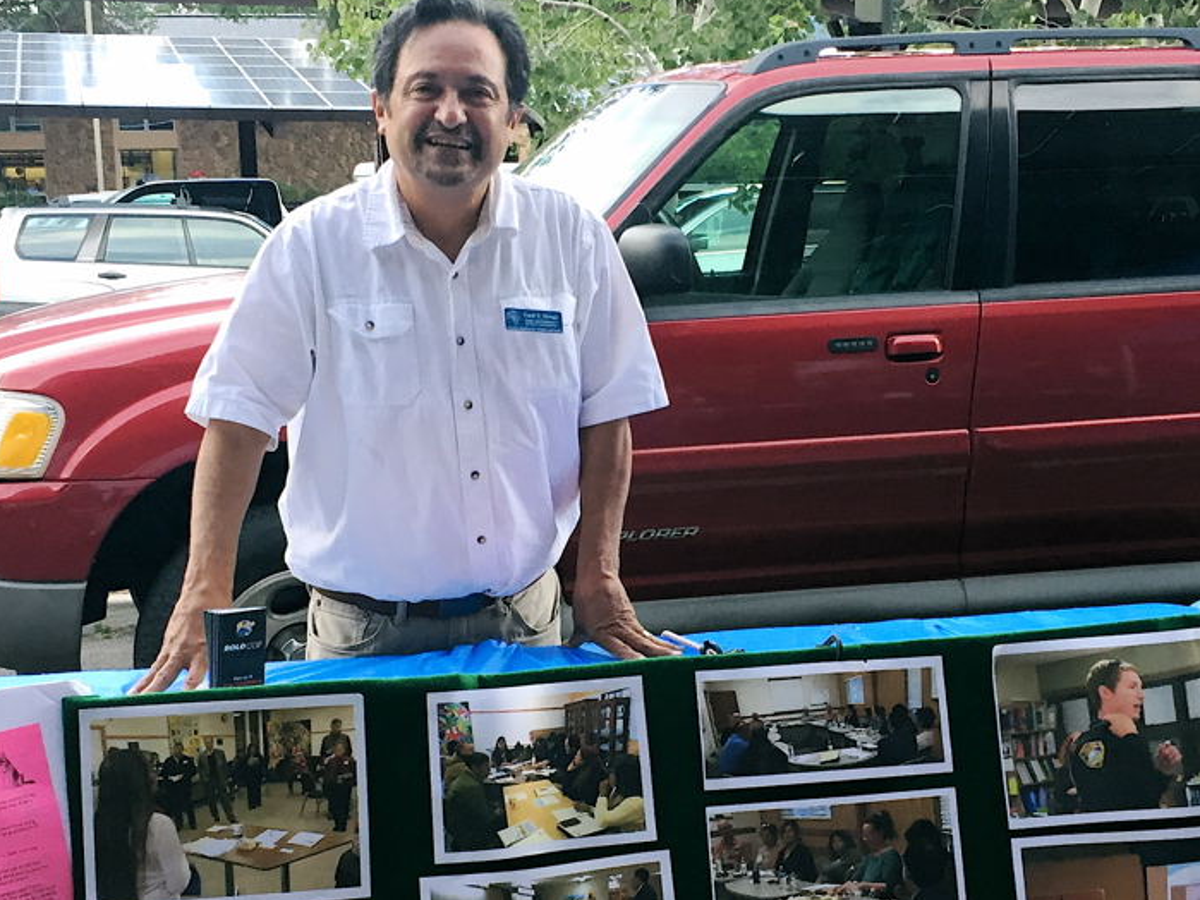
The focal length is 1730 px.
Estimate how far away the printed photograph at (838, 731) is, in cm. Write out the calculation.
Edge pixels: (701, 732), (947, 711)
Actual size ≈ 30.4 cm
Apparent size = √((947 − 701)² + (732 − 711)²) = 247 px
Depth = focal length × actual size ÷ apparent size = 1730 × 30.4 ÷ 247 = 212.9 cm
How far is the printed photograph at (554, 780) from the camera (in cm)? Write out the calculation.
Edge pixels: (432, 766), (649, 766)
Actual size ≈ 25.8 cm
Apparent size = 649 − 432 = 217 px
Depth = focal length × actual size ÷ apparent size = 1730 × 25.8 ÷ 217 = 205.7 cm
